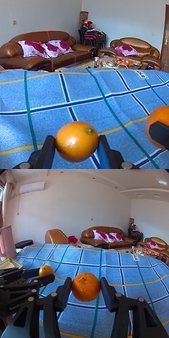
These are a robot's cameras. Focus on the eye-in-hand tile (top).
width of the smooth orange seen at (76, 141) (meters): 0.035
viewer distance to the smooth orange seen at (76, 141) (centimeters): 10.1
